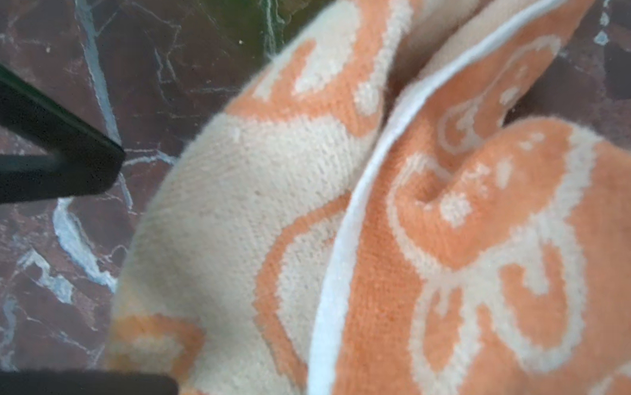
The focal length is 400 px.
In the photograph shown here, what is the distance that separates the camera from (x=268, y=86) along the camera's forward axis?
95 mm

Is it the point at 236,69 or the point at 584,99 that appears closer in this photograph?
the point at 584,99

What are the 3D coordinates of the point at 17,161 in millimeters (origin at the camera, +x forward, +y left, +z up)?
(114, 73, 8)

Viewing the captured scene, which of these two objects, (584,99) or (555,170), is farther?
(584,99)

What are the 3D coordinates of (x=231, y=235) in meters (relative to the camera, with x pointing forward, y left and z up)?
(0.092, 0.018, -0.008)

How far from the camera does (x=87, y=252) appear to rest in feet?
0.647

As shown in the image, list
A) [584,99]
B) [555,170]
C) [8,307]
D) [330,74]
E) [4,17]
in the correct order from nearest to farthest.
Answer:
[555,170] < [330,74] < [584,99] < [8,307] < [4,17]

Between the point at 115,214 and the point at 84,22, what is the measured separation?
4.70 inches

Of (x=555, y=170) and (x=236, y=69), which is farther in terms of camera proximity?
(x=236, y=69)

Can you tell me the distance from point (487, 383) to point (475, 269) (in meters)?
0.020

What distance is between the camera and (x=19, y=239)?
21.2cm

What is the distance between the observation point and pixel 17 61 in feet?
0.847

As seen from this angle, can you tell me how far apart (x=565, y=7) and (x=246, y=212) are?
0.101 m

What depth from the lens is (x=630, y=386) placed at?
0.250 feet

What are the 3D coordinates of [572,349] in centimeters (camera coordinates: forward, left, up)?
(6.7, -4.7, -2.6)

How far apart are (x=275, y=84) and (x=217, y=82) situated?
0.406 ft

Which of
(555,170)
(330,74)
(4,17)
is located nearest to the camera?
(555,170)

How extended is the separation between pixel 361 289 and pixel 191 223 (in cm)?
4.0

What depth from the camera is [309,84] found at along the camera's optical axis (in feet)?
0.302

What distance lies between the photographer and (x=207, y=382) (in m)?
0.095

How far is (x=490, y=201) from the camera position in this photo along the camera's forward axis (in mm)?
79

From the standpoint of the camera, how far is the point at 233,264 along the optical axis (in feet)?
0.303

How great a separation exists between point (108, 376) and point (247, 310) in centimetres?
2.8
